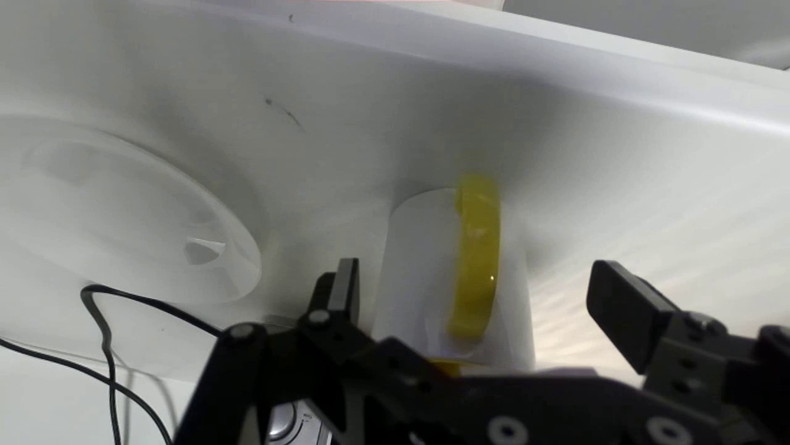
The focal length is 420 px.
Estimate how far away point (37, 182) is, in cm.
25.7
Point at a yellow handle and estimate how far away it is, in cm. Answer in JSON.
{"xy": [476, 195], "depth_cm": 17.7}
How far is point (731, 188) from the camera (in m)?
0.205
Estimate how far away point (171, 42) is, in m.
0.183
